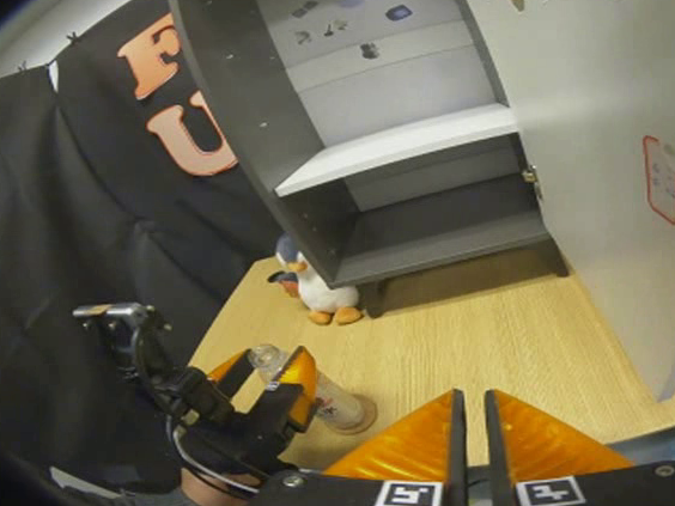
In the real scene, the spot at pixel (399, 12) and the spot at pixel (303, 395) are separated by 81.2cm, point to point.
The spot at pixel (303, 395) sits 34.2cm from the camera.
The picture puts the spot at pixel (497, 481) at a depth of 6.8cm.
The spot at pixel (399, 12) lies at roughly 61.0cm from the camera.
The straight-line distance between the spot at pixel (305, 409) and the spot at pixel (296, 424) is 2.5cm.
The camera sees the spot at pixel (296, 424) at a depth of 31.3cm.
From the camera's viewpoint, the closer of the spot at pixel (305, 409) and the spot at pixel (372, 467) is the spot at pixel (372, 467).
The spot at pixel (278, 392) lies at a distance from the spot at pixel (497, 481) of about 30.6cm.
